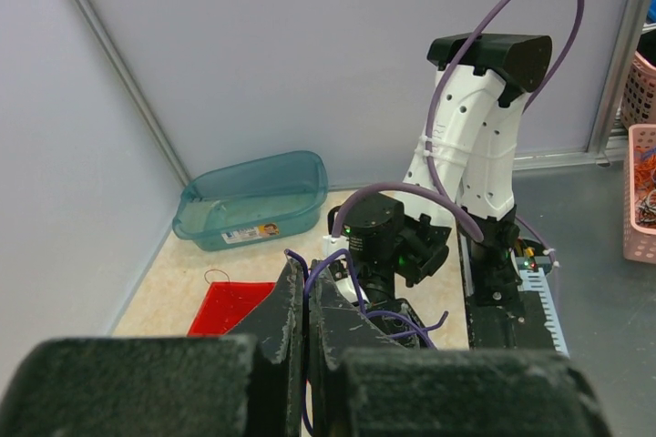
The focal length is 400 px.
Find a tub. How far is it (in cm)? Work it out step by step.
Pixel: (297, 175)
Edges: (172, 221), (328, 185)
Span in the image = √((328 − 172)² + (221 − 185)²) = 160 px
True span ≈ 38.1 cm
Distance = focal length × true span ÷ span in the image = 400 × 38.1 ÷ 160 = 95.2 cm
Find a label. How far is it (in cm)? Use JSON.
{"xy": [245, 233], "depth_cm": 87.4}
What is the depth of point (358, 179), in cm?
103.8
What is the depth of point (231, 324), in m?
0.09
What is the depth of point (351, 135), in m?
0.95
